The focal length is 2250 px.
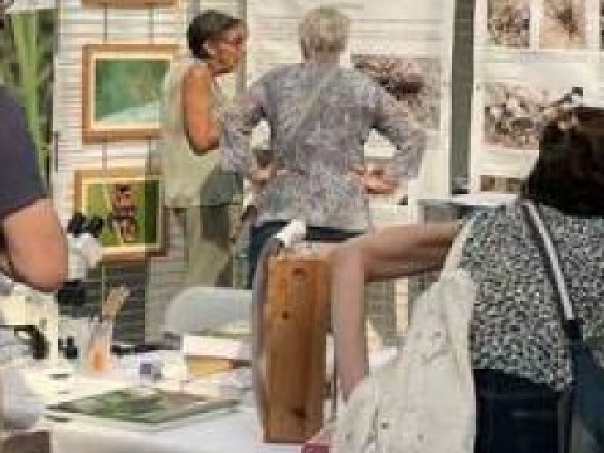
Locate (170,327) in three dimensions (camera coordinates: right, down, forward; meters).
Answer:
(-0.31, 0.24, 5.44)

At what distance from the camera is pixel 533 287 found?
3.41 meters

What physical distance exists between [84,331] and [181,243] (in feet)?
13.6

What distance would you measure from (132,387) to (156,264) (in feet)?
17.0

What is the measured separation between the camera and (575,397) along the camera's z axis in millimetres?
3377

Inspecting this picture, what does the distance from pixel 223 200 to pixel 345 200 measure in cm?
111

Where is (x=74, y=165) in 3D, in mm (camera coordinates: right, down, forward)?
(-851, -230, 8500)

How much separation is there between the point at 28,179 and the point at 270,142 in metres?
4.32

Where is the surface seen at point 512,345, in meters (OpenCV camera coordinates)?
(0.32, 0.18, 3.40)

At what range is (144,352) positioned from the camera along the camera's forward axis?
503 centimetres

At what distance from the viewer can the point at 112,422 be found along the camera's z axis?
403cm

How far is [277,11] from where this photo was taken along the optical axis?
26.9ft

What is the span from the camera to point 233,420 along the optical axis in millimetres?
4125

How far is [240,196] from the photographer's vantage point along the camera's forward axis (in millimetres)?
8402

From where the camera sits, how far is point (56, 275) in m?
3.33

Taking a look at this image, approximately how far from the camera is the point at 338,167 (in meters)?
7.32
